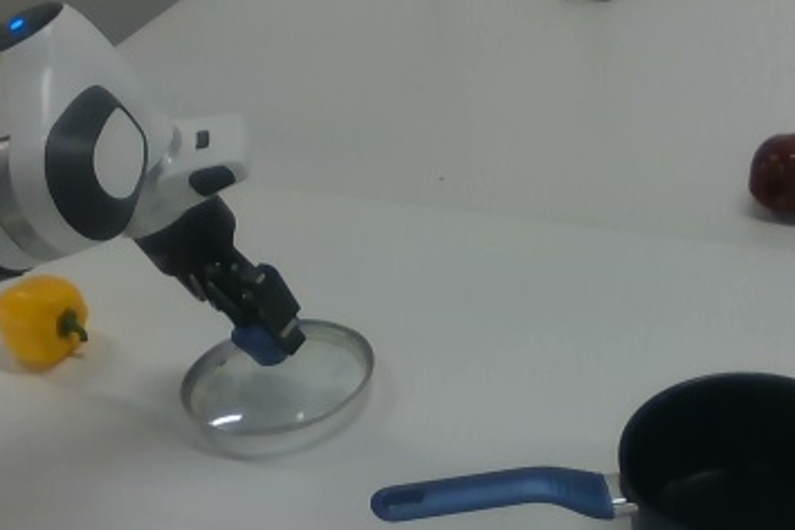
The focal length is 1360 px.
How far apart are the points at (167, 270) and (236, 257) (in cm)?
5.5
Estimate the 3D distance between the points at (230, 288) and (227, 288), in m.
0.002
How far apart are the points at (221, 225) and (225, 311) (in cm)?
12.4
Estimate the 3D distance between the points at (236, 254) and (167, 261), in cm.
5.5
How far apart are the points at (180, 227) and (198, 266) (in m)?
0.039
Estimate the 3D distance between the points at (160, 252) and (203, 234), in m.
0.036
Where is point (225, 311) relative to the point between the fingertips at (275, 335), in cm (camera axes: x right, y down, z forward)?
-4.2, -2.1, -0.5
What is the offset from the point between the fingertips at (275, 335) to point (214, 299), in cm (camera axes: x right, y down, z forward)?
-4.9, -3.1, -2.2
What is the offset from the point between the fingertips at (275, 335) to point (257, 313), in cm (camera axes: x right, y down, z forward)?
-0.9, -2.1, -6.5
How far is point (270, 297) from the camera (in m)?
1.078
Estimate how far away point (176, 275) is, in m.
1.071
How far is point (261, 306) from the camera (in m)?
1.077
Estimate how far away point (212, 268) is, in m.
1.083
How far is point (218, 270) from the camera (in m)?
1.077
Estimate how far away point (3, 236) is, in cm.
90.9
